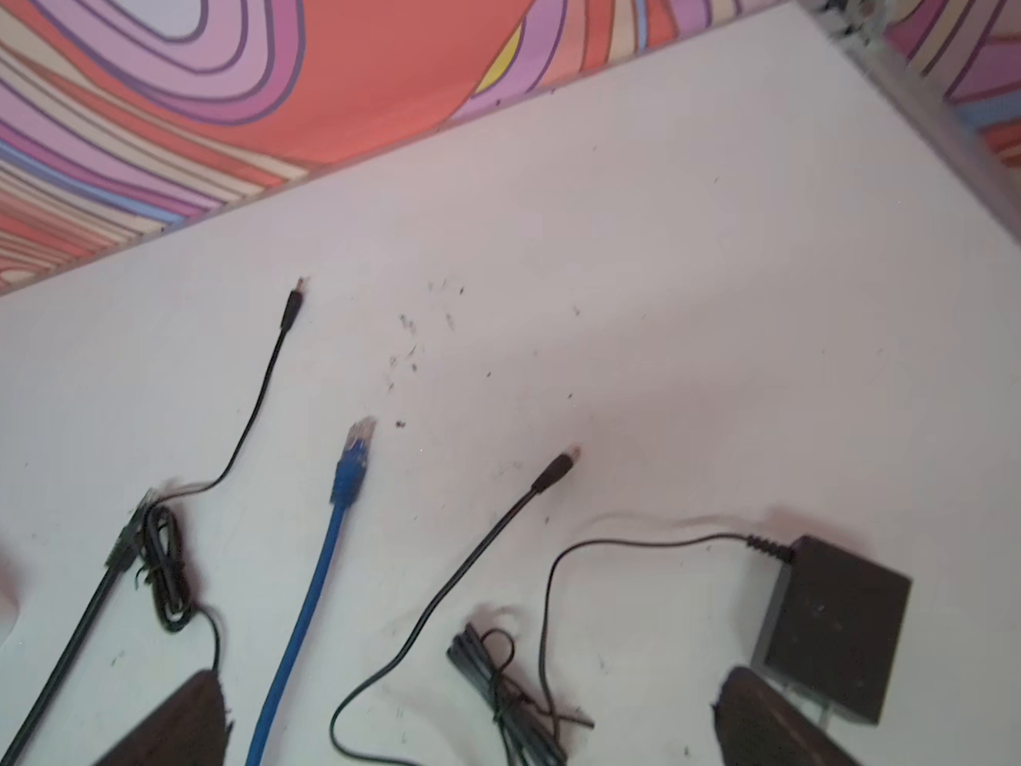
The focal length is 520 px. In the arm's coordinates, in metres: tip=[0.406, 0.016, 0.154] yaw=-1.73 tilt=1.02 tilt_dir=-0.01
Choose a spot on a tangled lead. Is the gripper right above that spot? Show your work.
Tangled lead: pixel (514, 702)
Spot straight below the gripper: (541, 716)
Offset right in the image: about -0.011 m
Offset up in the image: about 0.004 m
Image right, in the arm's axes = (cos(yaw), sin(yaw)) = (cos(-1.73), sin(-1.73)) = (-0.159, -0.987)
Image up, in the arm's axes = (-sin(yaw), cos(yaw)) = (0.987, -0.159)
Move = offset right * image right + offset up * image up = -0.011 * (-0.159, -0.987) + 0.004 * (0.987, -0.159) = (0.006, 0.010) m
Goal = tip + move = (0.406, 0.016) + (0.006, 0.010) = (0.412, 0.026) m
Length of the move = sqrt(0.006^2 + 0.010^2) = 0.012 m
Lined up (within 0.02 m)? 0.012 < 0.02, so yes
